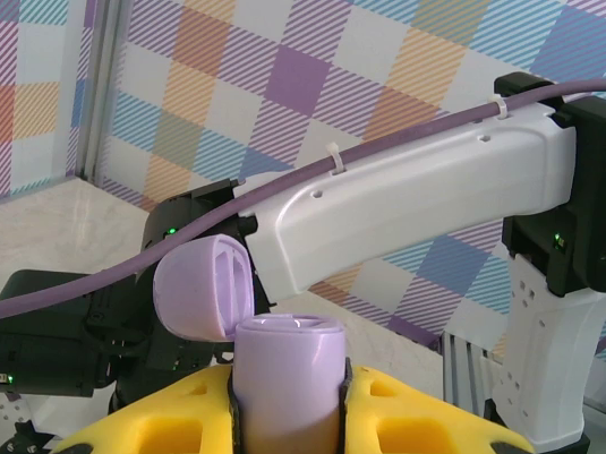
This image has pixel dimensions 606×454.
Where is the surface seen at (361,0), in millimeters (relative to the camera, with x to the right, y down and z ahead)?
(85, -330, 647)

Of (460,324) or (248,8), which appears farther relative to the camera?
(460,324)

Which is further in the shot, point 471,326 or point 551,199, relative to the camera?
point 471,326

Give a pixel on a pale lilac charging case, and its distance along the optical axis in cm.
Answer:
(288, 390), 7.1 cm

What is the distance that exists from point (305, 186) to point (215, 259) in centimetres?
14.8

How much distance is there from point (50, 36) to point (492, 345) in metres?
0.872

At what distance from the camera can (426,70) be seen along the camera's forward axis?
2.156 feet

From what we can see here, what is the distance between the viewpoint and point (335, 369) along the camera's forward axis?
0.247ft

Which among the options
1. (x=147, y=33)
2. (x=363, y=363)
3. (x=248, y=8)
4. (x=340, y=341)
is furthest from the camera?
(x=147, y=33)

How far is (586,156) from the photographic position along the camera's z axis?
0.763ft

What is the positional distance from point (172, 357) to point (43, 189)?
642 mm

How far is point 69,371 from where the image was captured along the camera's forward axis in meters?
0.237

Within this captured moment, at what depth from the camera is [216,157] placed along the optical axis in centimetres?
79.4

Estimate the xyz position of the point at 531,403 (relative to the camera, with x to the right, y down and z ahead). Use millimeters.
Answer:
(190, 147, 373)

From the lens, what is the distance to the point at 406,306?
790 mm

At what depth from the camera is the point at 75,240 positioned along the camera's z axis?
2.099ft

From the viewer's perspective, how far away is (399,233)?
245mm

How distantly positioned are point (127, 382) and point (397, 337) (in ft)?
1.741
